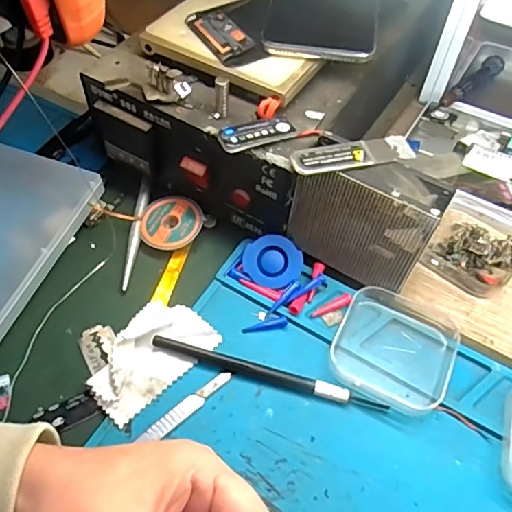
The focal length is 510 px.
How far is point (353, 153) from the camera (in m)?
0.28
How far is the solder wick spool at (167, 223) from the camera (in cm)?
36.5
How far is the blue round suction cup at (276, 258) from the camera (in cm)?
33.2
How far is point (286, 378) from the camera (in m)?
0.29
